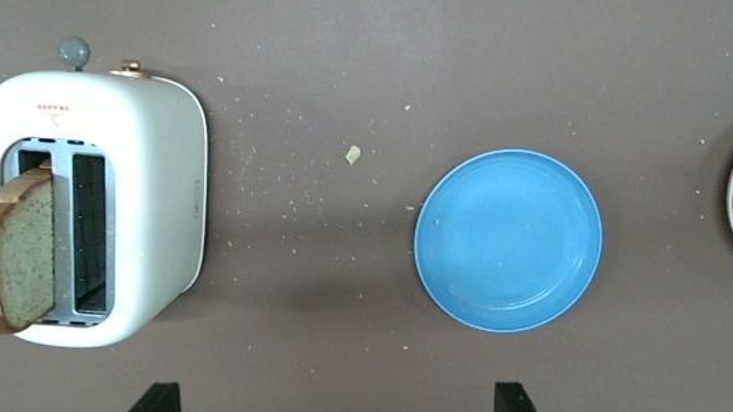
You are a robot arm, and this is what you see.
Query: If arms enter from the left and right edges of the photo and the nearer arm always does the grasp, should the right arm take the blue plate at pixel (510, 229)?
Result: yes
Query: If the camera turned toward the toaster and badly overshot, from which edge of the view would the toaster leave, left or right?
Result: right
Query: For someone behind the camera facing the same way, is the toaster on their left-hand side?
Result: yes
